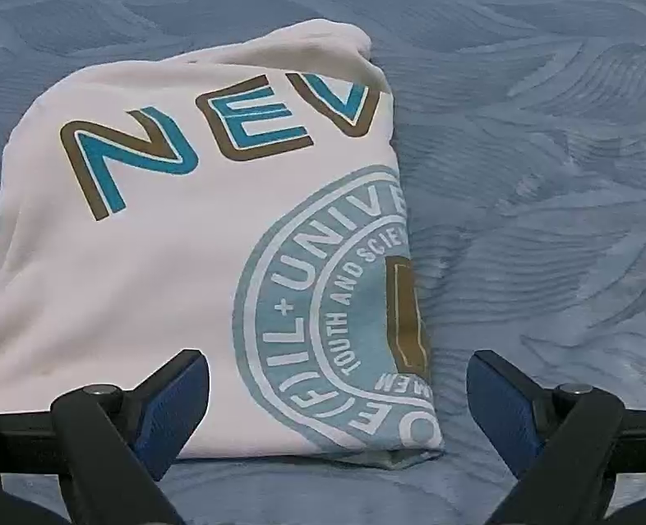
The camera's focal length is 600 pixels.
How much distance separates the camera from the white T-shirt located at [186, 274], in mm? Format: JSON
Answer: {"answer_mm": 282}
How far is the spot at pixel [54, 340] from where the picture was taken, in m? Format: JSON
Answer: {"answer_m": 0.262}
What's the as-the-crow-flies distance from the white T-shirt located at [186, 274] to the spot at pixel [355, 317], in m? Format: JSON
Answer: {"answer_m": 0.081}
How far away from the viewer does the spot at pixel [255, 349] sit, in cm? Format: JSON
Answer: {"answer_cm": 26.0}
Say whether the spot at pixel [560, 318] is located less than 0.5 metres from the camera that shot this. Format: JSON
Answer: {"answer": true}
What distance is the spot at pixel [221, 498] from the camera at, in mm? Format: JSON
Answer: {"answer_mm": 214}
